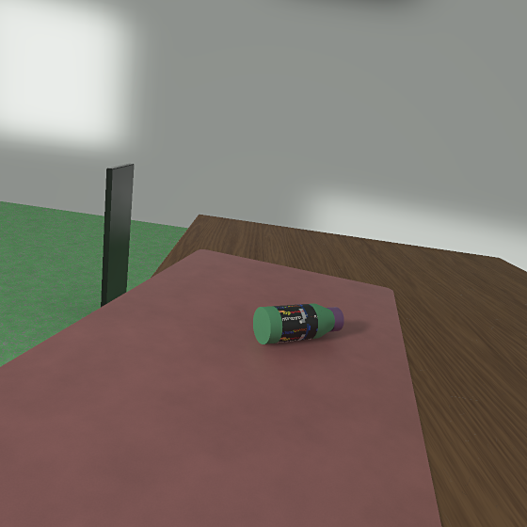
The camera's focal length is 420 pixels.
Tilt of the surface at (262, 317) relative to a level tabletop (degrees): 90
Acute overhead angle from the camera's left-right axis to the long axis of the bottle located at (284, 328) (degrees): 28
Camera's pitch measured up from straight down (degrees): 73
